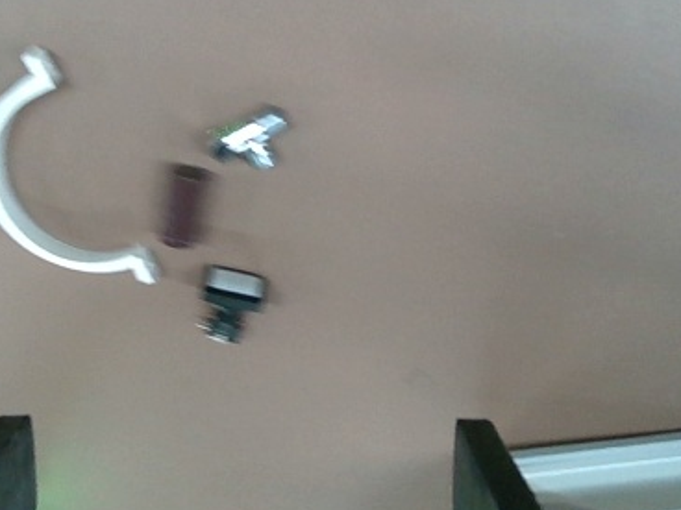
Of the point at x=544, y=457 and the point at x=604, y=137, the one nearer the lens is the point at x=604, y=137.
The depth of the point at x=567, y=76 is 0.542 m.
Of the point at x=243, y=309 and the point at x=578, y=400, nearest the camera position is the point at x=243, y=309.
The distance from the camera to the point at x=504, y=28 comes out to 0.524 m.
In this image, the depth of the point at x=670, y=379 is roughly 0.670 m.
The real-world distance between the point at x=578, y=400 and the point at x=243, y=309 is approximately 0.318 m.
